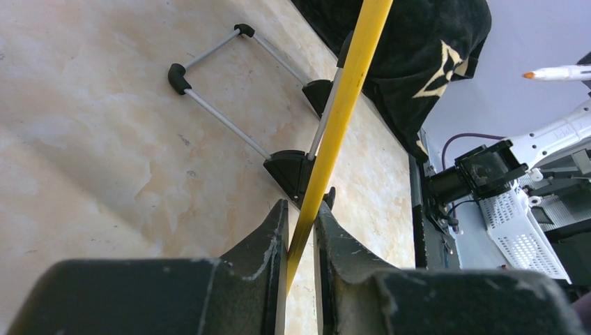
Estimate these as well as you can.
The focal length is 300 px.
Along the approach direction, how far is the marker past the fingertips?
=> 8.4 cm
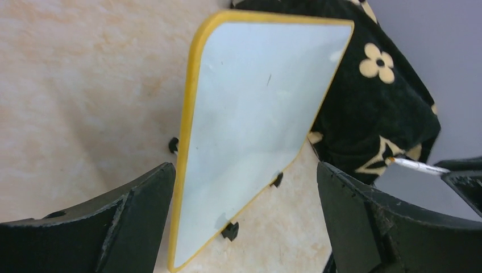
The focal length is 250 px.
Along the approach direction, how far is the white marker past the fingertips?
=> 7.4 cm
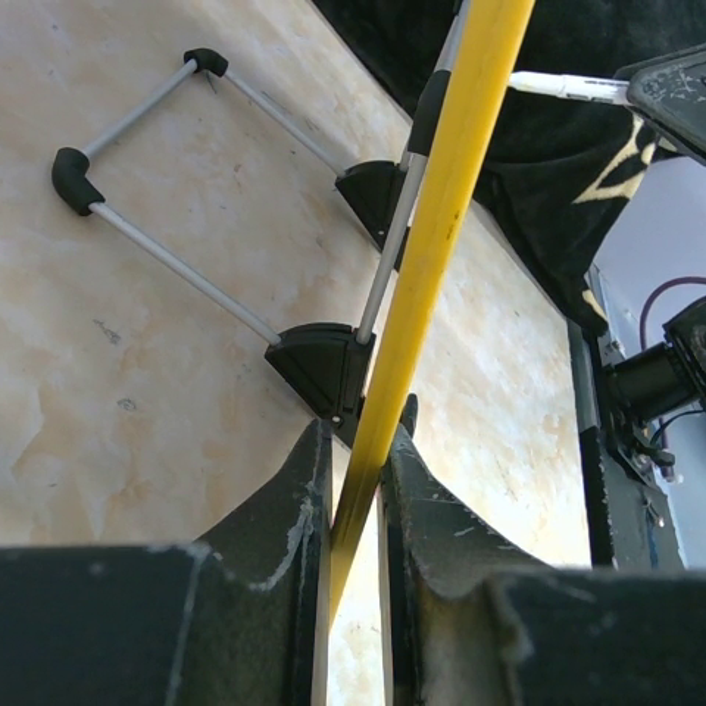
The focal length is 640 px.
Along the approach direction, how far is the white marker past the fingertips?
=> 20.1 cm
